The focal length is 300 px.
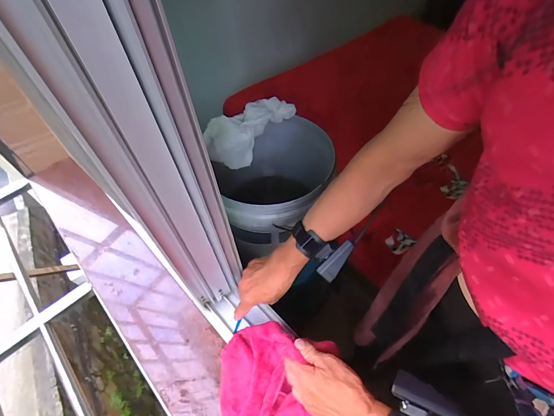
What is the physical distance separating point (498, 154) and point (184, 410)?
0.586m

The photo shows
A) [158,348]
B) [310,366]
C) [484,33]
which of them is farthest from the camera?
[158,348]

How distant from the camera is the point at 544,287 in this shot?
0.218 m

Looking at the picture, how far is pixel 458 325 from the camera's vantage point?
15.20 inches

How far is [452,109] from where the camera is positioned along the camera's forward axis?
10.19 inches

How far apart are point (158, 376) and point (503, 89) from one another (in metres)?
0.641

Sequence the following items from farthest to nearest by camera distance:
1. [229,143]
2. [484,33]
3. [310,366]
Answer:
[229,143] > [310,366] > [484,33]

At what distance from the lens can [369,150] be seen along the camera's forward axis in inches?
15.36

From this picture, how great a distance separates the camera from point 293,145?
2.528 feet

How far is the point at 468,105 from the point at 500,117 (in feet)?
0.131

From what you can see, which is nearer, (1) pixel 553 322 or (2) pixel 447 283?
(1) pixel 553 322

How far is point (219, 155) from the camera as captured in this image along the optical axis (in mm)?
700

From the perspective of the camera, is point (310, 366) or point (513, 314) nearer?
point (513, 314)

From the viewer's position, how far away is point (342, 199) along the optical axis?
0.409 meters

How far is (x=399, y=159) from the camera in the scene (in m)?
0.347

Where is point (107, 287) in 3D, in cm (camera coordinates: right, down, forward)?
(-37.1, 17.5, 66.8)

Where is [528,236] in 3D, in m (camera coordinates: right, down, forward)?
(0.175, 0.020, 0.212)

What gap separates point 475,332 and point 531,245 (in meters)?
0.180

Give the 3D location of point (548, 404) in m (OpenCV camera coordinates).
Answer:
(0.264, 0.191, 0.296)

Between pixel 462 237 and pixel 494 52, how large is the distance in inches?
6.57

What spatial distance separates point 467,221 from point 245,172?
0.595 metres

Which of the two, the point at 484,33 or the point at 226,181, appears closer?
the point at 484,33

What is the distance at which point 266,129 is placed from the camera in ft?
2.398
